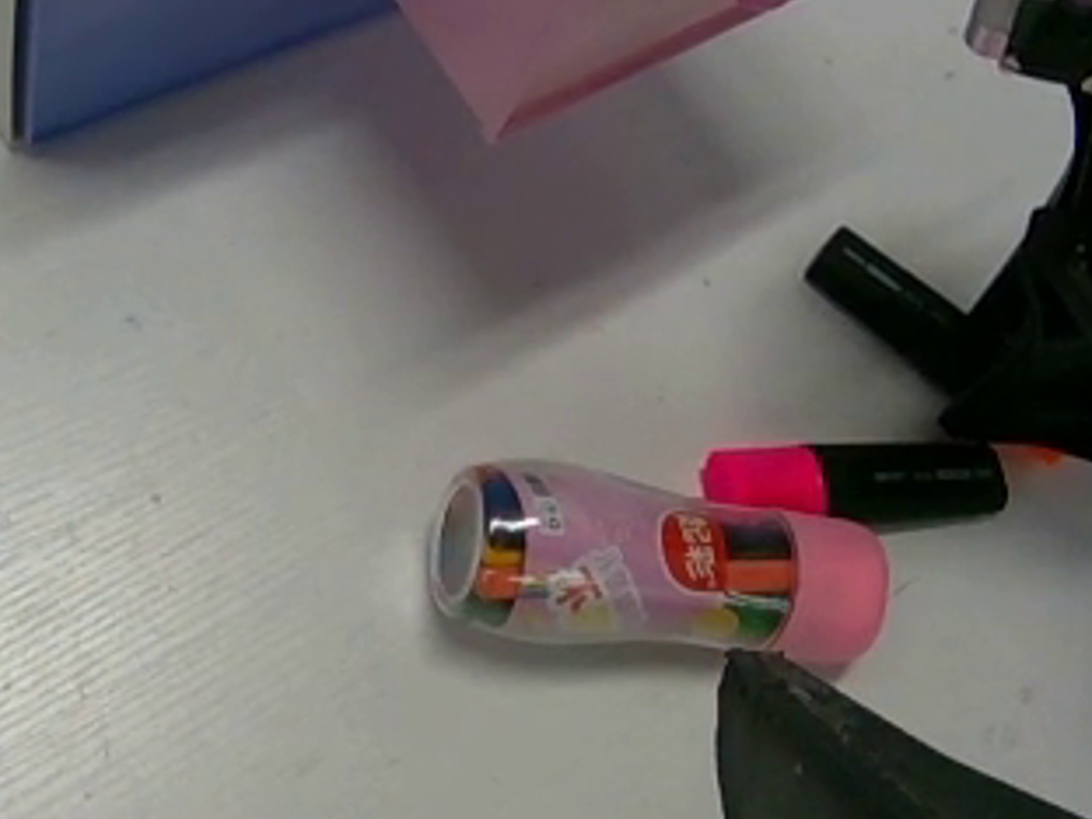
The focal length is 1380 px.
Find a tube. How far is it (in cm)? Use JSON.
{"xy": [659, 561], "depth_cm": 36.6}
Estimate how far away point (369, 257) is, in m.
0.421
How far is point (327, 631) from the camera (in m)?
0.380
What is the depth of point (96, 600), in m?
0.366
